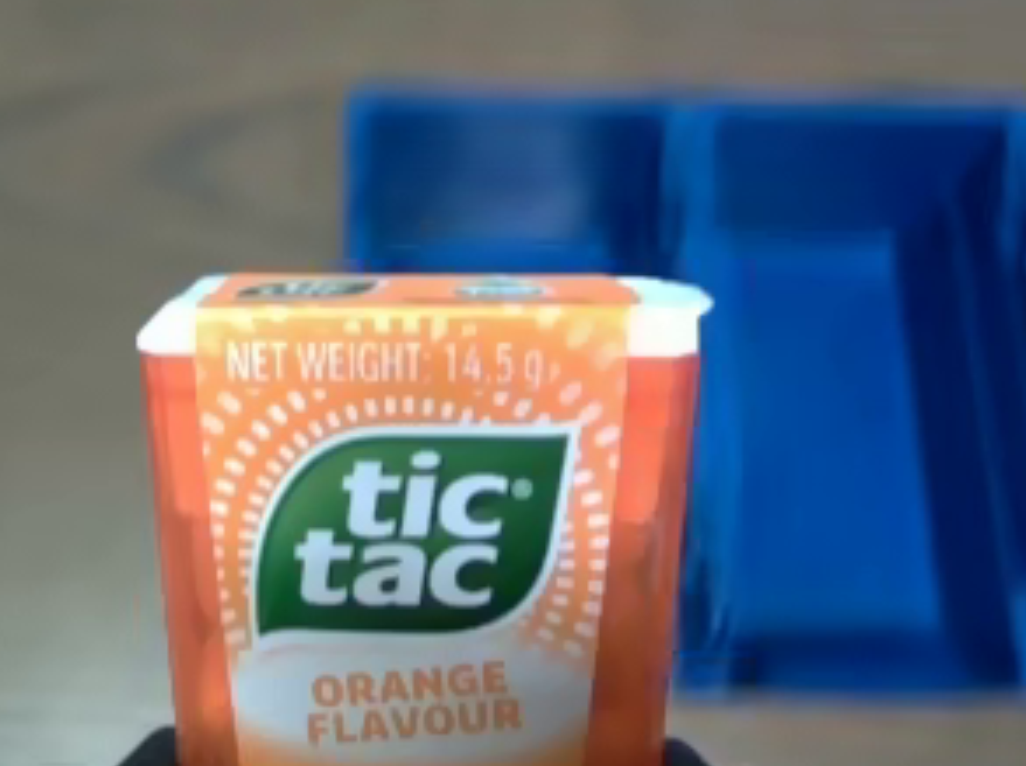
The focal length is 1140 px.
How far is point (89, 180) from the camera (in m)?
0.407
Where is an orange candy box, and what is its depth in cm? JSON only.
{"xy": [421, 627], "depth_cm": 7.9}
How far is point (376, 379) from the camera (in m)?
0.076
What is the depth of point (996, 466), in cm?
32.9
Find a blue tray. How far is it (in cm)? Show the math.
Pixel: (838, 124)
Endpoints: (920, 690), (928, 106)
Apparent size = √((928 - 920)² + (690 - 106)²) = 584 px
Physical size ≈ 17.0 cm
Depth = focal length · physical size / apparent size = 1140 · 17.0 / 584 = 33.2 cm
